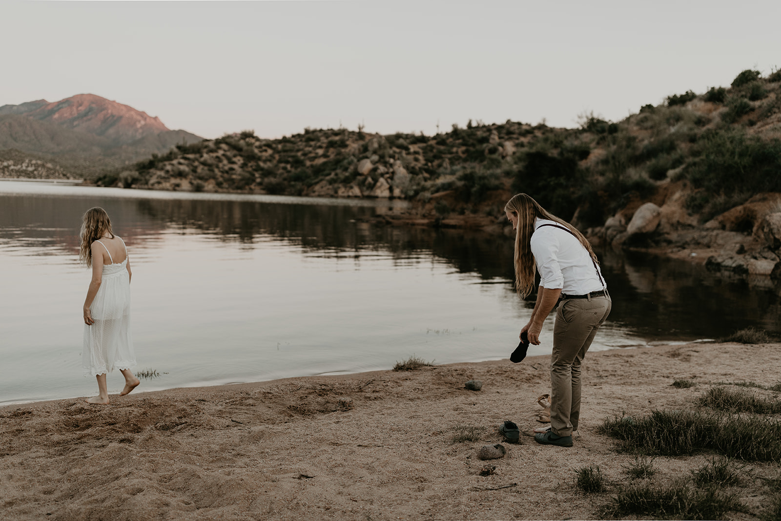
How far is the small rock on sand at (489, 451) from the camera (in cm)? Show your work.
Endpoints: (476, 454), (506, 450)
True size ≈ 23.6 cm
Apparent size = √((506 - 476)² + (454 - 450)²) = 30 px
Focal length ≈ 560 px
Distance = focal length · true size / apparent size = 560 · 23.6 / 30 = 440.5 cm
